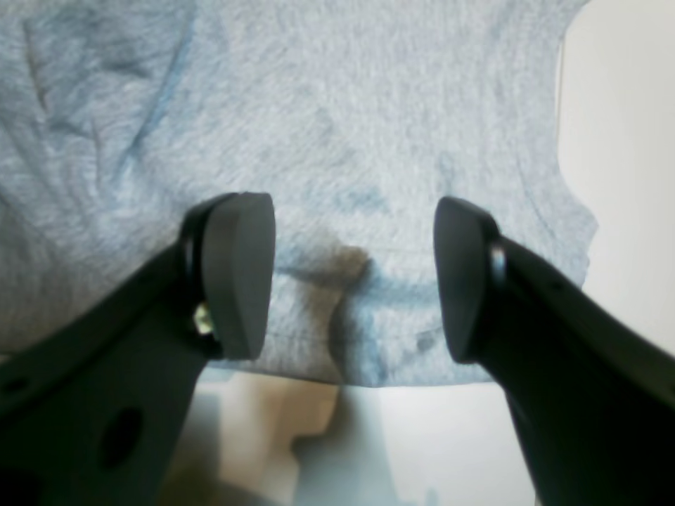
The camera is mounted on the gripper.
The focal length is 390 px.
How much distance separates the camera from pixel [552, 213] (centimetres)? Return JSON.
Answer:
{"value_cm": 20.8}
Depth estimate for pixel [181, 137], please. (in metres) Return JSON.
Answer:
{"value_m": 0.165}
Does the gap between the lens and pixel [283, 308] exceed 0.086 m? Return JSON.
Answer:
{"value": true}
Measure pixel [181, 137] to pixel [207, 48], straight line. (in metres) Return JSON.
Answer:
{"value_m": 0.048}
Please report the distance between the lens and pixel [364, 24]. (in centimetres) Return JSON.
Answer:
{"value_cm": 19.9}
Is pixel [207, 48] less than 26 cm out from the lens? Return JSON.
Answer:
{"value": true}
